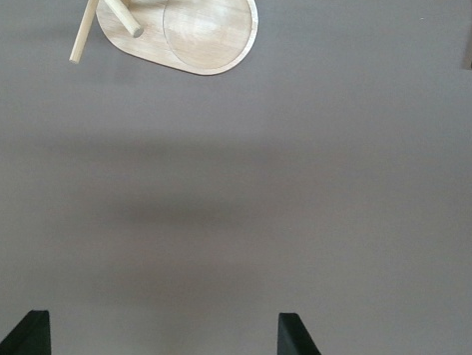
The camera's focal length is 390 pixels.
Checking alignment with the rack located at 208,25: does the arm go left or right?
Right, no doubt.
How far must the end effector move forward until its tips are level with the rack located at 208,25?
I'd say 14.3 in.
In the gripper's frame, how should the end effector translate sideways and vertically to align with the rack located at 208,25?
The gripper should go 1.3 in to the right and 8.8 in up.
